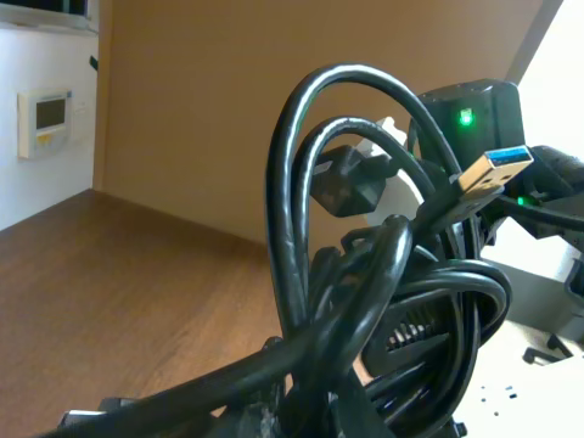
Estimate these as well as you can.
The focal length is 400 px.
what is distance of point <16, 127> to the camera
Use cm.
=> about 73.8 centimetres
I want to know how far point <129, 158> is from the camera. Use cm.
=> about 98.8 centimetres
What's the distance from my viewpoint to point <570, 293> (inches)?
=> about 94.2 inches
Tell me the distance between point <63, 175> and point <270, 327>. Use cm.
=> about 59.0 centimetres
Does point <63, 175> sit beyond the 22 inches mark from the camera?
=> yes
